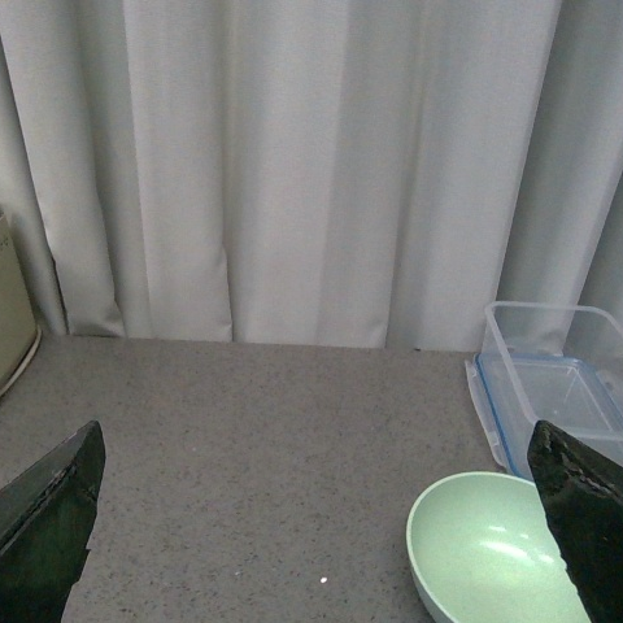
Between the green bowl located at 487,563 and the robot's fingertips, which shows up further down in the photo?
the green bowl located at 487,563
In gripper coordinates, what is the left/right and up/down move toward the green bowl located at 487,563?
158 mm to the right and 281 mm down
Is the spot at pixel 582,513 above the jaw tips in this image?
no
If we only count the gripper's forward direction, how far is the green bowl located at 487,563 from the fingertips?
164 mm
